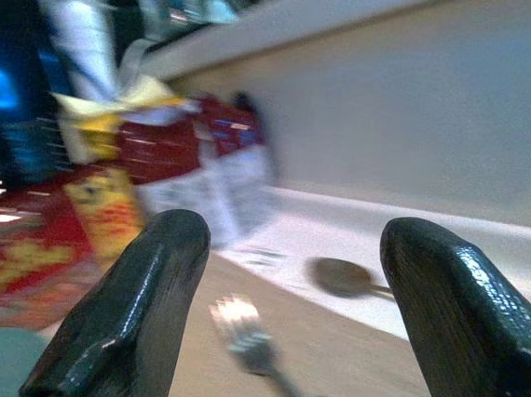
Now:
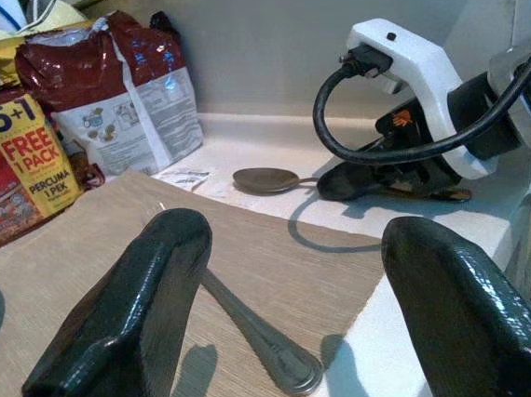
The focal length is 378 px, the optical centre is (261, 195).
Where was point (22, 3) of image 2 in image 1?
[117, 77]
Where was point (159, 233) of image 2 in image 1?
on the gripper
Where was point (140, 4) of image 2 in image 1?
[222, 82]
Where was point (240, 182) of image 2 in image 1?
[314, 274]
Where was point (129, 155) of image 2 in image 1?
hidden
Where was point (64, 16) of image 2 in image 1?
[152, 90]
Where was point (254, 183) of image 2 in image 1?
[328, 279]
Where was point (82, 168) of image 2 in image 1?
hidden
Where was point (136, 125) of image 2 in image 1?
[210, 200]
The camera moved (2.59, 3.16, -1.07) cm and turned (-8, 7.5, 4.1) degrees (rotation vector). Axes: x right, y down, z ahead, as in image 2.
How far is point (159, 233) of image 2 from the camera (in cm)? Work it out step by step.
Match in image 1: it moves with the camera, so can't triangulate
Depth ≈ 8.1 cm
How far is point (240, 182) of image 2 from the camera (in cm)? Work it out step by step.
Match in image 1: (314, 274)
Lens distortion: small
Without the rotation = (314, 274) rotated by (8, -7.5, -4.1) degrees = (267, 217)
Parallax in y = 217 − 182 = 35 px
Pixels from centre = 217 − 195 = 22 px
Depth = (focal length × move down − pixels from centre × move ahead) / parallax = (378 × 3.16 − 22 × (-1.07)) / 35 = (1194.48 − (-23.54)) / 35 = 1218.02 / 35 = 34.8 cm
